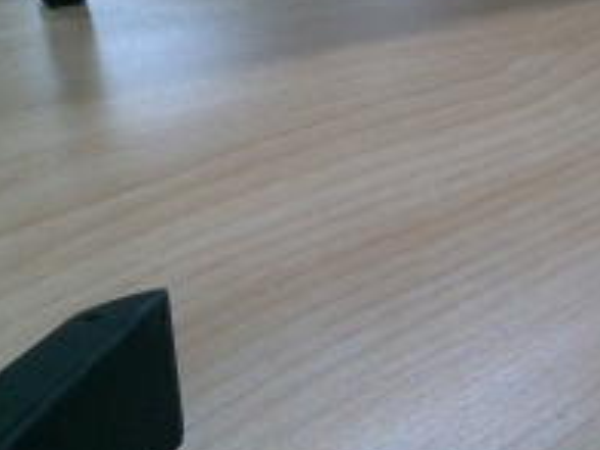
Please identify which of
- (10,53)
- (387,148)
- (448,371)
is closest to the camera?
(448,371)

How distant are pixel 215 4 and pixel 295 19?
31 mm

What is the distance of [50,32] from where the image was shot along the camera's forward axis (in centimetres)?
25.0

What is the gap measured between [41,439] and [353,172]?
148mm

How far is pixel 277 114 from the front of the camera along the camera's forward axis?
223 millimetres

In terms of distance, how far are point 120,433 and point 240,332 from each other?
0.082 meters

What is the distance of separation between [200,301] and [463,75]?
0.440 ft

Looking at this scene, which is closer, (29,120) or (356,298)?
(356,298)

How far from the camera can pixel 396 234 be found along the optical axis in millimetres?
187

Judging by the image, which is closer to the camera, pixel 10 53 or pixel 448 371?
pixel 448 371

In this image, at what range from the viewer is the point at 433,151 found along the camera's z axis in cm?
21.3

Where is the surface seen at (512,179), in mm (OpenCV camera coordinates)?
(67, -15, 204)

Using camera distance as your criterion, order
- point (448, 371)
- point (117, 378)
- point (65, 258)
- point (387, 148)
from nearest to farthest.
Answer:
point (117, 378)
point (448, 371)
point (65, 258)
point (387, 148)

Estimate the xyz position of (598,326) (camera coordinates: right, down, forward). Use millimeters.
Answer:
(79, 26, 164)

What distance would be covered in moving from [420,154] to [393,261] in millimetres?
47

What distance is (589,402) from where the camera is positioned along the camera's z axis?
14.8cm

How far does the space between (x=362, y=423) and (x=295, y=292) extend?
0.041 metres

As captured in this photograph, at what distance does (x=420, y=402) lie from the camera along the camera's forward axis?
150 mm

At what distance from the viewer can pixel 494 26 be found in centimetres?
26.8

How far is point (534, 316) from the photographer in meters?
0.167

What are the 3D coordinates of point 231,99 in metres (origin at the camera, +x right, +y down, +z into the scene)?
(-0.021, -0.040, 0.228)

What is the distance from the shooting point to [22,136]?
0.696 ft
